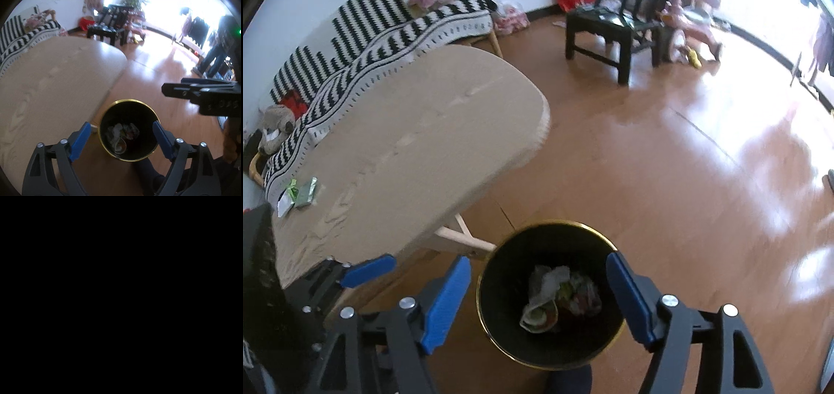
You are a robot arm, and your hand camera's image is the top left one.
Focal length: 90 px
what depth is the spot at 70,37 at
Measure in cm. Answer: 30.0 centimeters
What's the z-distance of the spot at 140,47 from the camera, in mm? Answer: 1253 millimeters
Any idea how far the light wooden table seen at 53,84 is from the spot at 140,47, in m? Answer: 1.394 meters
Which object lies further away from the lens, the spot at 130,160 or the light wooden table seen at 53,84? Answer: the spot at 130,160
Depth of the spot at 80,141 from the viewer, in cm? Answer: 7.7 centimeters
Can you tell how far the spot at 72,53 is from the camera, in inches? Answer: 8.8 inches
